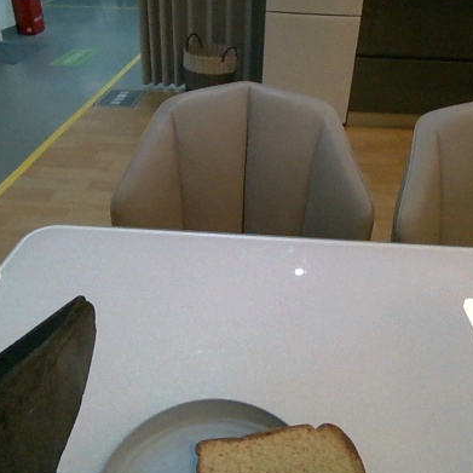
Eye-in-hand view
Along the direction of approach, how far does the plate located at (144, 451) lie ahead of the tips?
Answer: About 19.1 centimeters, forward only.
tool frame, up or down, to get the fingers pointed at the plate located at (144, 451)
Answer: Move down.
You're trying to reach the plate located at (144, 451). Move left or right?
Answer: Hmm, left.
